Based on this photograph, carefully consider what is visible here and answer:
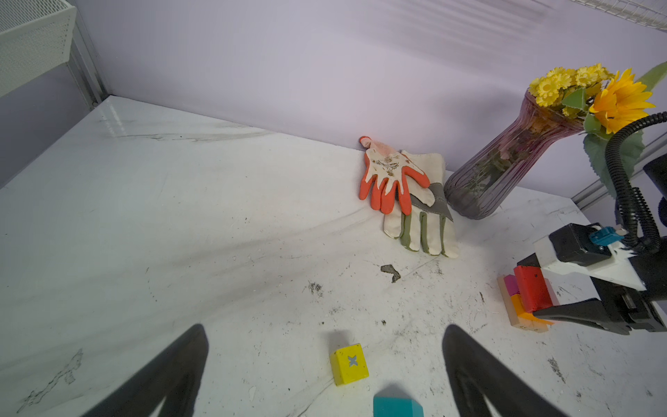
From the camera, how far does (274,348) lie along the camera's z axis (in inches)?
10.35

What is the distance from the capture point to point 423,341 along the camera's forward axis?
1.009 feet

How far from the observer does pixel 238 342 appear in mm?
258

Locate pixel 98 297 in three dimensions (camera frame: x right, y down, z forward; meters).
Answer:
(-0.246, 0.092, 0.252)

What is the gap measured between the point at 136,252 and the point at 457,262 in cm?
47.2

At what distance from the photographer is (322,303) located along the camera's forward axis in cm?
30.5

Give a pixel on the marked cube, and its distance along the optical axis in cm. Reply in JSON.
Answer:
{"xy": [350, 362], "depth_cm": 24.6}

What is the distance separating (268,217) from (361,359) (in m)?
0.219

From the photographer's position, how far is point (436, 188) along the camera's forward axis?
47.8cm

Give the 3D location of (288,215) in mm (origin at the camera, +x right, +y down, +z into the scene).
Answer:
(-63, 16, 377)

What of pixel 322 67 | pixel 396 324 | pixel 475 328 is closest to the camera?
pixel 396 324

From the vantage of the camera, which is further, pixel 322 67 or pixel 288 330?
pixel 322 67

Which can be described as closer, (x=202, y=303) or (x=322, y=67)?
(x=202, y=303)

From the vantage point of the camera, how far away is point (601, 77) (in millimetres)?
293

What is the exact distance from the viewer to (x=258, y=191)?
390mm

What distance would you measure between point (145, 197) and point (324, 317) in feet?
0.973

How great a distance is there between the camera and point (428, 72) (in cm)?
44.0

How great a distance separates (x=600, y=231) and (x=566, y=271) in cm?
5.2
